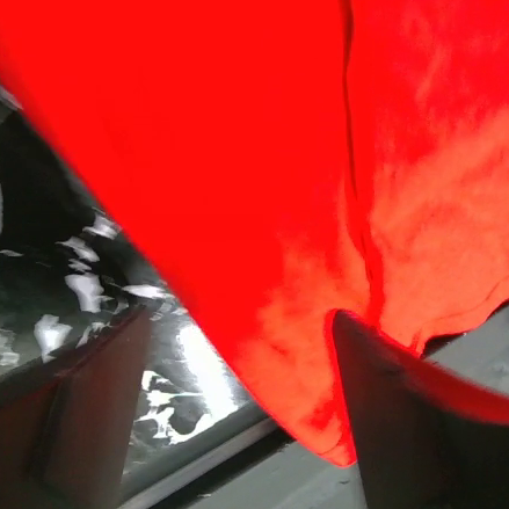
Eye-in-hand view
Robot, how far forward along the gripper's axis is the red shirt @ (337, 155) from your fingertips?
About 0.053 m.
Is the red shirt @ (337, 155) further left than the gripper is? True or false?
False.
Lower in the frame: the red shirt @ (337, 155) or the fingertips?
The fingertips.
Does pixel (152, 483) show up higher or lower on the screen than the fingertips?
Lower.
